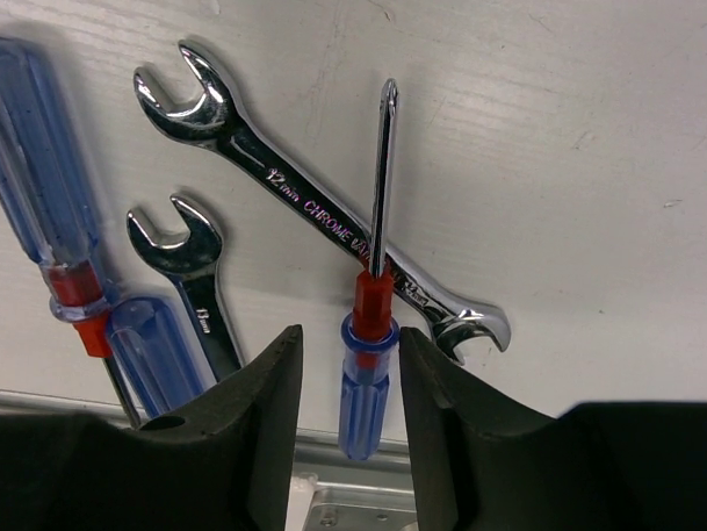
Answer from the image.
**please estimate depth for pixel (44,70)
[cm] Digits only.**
11.2

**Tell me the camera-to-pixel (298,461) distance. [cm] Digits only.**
22.8

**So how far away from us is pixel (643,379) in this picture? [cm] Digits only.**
19.1

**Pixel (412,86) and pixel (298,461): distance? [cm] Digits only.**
18.7

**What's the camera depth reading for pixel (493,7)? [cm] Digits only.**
10.7

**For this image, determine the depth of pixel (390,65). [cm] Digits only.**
11.5

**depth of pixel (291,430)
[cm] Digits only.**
12.0

